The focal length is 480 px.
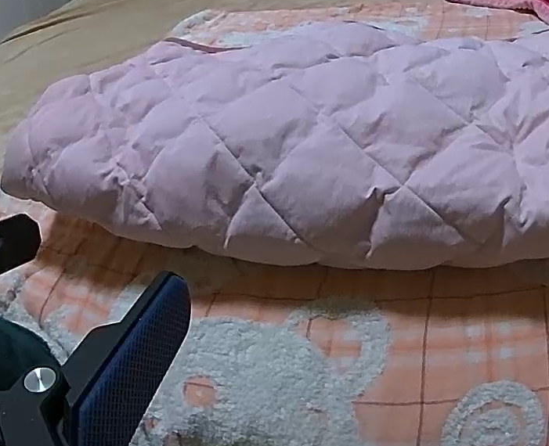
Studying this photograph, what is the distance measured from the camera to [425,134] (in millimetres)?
302

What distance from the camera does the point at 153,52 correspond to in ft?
1.803

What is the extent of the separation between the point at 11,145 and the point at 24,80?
699 millimetres

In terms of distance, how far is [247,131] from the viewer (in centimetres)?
33.0

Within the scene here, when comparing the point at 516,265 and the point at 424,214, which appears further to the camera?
the point at 516,265

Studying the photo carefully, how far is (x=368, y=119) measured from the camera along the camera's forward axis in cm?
31.5

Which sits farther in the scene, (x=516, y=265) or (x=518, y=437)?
(x=516, y=265)

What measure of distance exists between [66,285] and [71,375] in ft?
1.134

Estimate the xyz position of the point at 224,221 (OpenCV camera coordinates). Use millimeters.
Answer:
(-35, 0, 331)

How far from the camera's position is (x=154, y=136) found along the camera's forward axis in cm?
36.0

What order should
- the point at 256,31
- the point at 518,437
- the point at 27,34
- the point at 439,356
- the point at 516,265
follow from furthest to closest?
the point at 27,34 > the point at 256,31 > the point at 516,265 > the point at 439,356 > the point at 518,437

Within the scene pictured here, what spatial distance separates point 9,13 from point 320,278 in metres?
2.854

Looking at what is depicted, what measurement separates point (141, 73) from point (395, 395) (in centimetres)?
39.6

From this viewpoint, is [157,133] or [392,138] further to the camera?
[157,133]

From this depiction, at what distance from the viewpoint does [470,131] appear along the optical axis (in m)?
0.303

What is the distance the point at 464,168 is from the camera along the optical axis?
0.908ft

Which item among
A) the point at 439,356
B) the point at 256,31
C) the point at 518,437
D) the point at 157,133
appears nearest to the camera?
the point at 518,437

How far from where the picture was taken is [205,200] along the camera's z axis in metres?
0.327

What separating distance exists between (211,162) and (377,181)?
0.114 m

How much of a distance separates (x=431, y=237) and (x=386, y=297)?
0.224 ft

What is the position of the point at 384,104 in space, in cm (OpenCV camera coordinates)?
(7.5, -8.2, 32.0)

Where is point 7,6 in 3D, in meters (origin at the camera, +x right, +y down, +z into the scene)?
(-1.659, -1.148, 2.324)

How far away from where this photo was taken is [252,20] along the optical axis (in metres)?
0.903
